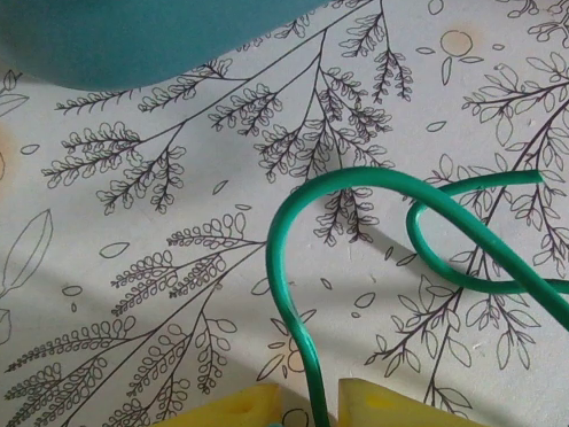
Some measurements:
I need the distance between the fingertips and the teal bin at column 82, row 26. Reply in plain English.

Looks like 8.9 centimeters.

